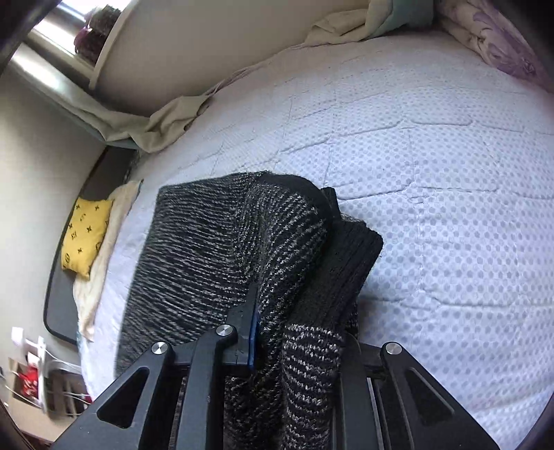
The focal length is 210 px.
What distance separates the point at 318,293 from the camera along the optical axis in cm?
7.4

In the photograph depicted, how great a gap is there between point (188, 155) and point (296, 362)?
1.628 feet

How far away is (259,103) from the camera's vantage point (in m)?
0.356

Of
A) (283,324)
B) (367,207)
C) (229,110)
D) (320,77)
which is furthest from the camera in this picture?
(229,110)

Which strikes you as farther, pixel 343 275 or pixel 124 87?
pixel 124 87

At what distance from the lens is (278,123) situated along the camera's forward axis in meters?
0.276

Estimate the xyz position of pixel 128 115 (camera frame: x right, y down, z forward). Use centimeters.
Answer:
(-64.4, -52.8, 66.7)

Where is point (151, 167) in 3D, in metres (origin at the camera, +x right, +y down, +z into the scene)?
(-0.458, -0.251, 0.669)

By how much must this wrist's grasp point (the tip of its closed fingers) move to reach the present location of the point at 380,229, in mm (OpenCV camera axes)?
(72, -41, 6)

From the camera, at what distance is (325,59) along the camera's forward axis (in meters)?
0.290

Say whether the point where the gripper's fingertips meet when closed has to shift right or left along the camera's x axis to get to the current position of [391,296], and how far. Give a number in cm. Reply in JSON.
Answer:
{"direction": "right", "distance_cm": 6.9}

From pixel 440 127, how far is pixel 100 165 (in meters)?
1.343

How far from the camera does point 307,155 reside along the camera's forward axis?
211mm

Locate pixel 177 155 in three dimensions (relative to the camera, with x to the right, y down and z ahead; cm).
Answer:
(-26.6, -21.6, 51.0)

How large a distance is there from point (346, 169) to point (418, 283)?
0.373ft

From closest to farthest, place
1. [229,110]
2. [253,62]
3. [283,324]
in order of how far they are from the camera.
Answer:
[283,324], [229,110], [253,62]

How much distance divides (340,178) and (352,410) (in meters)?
0.169

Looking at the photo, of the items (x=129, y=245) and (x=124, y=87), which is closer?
(x=129, y=245)

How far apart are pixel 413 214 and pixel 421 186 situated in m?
0.024

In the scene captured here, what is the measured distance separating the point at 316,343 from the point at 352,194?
129 millimetres

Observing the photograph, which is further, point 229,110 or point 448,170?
point 229,110

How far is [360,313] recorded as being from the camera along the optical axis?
11.8 cm

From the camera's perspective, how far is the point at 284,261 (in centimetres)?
8.1

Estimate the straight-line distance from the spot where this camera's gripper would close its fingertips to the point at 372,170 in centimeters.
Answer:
12.4

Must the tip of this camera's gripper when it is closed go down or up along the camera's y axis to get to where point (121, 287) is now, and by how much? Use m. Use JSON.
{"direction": "down", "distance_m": 0.090}

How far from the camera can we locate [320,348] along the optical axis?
0.060 m

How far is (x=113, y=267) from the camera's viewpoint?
1.719 feet
